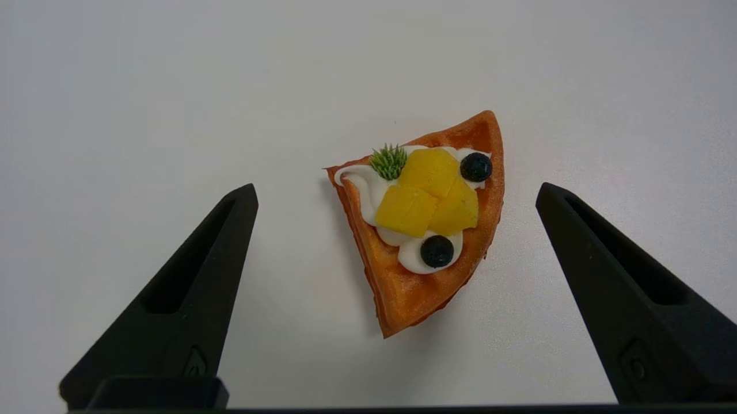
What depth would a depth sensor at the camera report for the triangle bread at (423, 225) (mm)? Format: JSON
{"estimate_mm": 152}
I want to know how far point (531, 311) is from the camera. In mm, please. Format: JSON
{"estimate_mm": 188}
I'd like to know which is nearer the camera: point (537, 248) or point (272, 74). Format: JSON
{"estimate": "point (537, 248)"}
